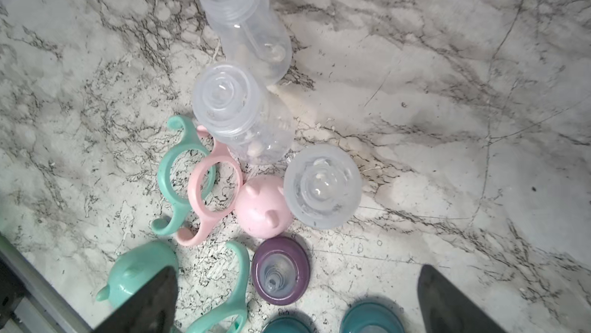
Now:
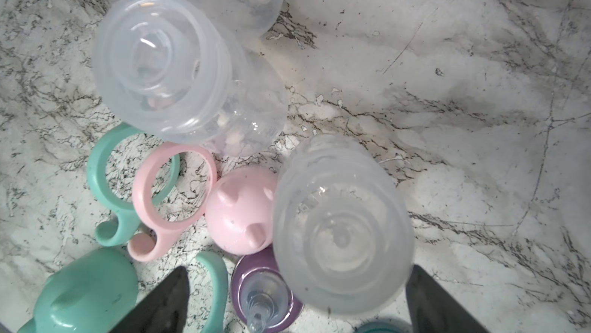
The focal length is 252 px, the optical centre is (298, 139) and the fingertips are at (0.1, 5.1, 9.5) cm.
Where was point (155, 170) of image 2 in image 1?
[203, 173]
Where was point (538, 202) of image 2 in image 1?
[486, 199]
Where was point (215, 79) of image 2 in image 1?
[254, 105]
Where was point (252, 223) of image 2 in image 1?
[270, 209]
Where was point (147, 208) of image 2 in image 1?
[198, 199]
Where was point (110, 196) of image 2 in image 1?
[171, 191]
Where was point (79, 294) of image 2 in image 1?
[141, 267]
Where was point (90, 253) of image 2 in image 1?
[143, 244]
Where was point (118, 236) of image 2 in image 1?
[171, 225]
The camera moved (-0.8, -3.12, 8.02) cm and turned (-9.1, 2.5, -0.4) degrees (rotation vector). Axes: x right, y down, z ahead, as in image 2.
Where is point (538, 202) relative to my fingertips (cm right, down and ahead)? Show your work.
Match in image 1: (486, 199)
Lens distortion: small
With the camera's turn undone = (486, 199) rotated by (9.1, -2.5, 0.4) degrees = (465, 158)
Disparity in x = 465 - 538 = -73 px
Pixels from centre = 465 - 298 = 167 px
Depth = (focal length * move right - pixels from centre * move ahead) / disparity = (252 * (-0.8) - 167 * 8.02) / (-73) = (-201.6 - 1339.34) / (-73) = -1540.94 / (-73) = 21.1 cm
Right of the camera ≈ 20.2 cm
Down from the camera ≈ 4.9 cm
From the fingertips = (right, down, depth) - fingertips = (20.2, 4.9, 21.1) - (0.1, 5.1, 9.5) = (20.1, -0.2, 11.6) cm
Between the fingers? no
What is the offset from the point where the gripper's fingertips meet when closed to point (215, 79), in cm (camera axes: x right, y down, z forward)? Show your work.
Match in image 1: (254, 105)
Lens distortion: small
With the camera's turn undone = (254, 105) rotated by (9.1, -2.5, 0.4) degrees = (241, 62)
Disparity in x = 241 - 215 = 26 px
Pixels from centre = 241 - 298 = -57 px
Depth = (focal length * move right - pixels from centre * move ahead) / disparity = (252 * (-0.8) - (-57) * 8.02) / 26 = (-201.6 - (-457.14)) / 26 = 255.54 / 26 = 9.8 cm
Right of the camera = (x - centre x) * depth / focal length = (215 - 298) * 9.8 / 252 = -3.2 cm
Down from the camera = (y - centre y) * depth / focal length = (79 - 139) * 9.8 / 252 = -2.3 cm
From the fingertips = (right, down, depth) - fingertips = (-3.2, -2.3, 9.8) - (0.1, 5.1, 9.5) = (-3.3, -7.4, 0.3) cm
Between the fingers? no
